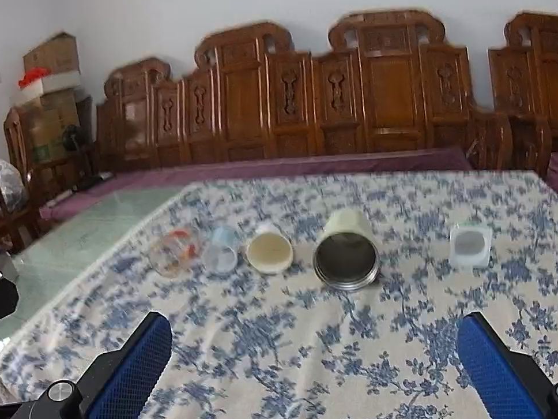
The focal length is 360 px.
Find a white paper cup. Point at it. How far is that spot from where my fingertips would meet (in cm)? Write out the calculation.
Where the fingertips would meet: pixel (317, 316), depth: about 12.9 cm
White paper cup: pixel (270, 252), depth: about 54.9 cm
Ahead = object depth - fingertip depth = 54.9 - 12.9 = 42.0 cm
Right of the fingertips: about -7.1 cm
Down from the fingertips: about 1.7 cm
Total distance = sqrt(ahead^2 + right^2 + down^2) = sqrt(42.0^2 + (-7.1)^2 + 1.7^2) = 42.6 cm
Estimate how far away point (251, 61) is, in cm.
158.3
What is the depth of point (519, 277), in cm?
45.2
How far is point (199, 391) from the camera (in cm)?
34.3
